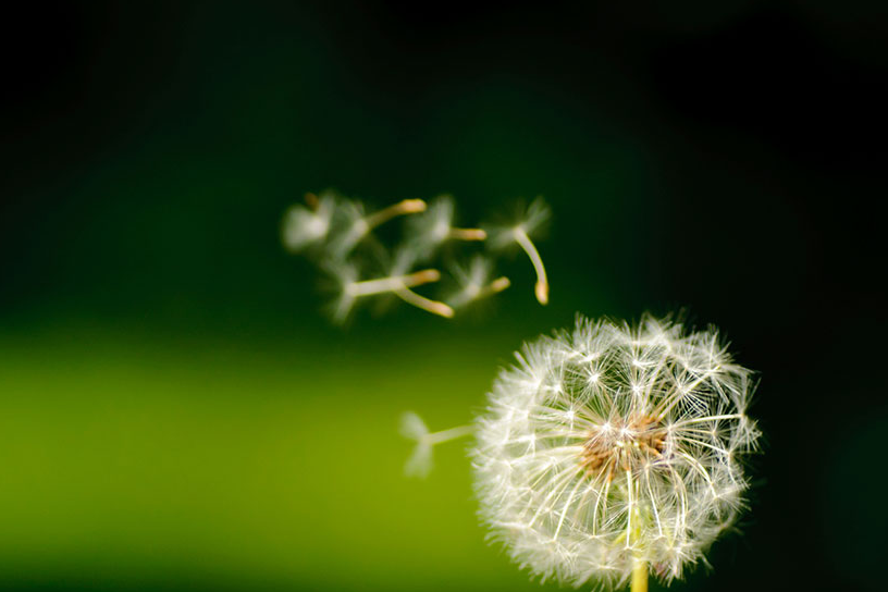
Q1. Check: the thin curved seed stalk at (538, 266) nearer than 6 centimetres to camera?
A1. No

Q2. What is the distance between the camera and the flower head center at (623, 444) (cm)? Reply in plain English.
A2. The scene depth at the flower head center at (623, 444) is 14.6 centimetres.

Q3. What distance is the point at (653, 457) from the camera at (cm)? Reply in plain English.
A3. In camera coordinates, the point at (653, 457) has a depth of 14.9 centimetres.

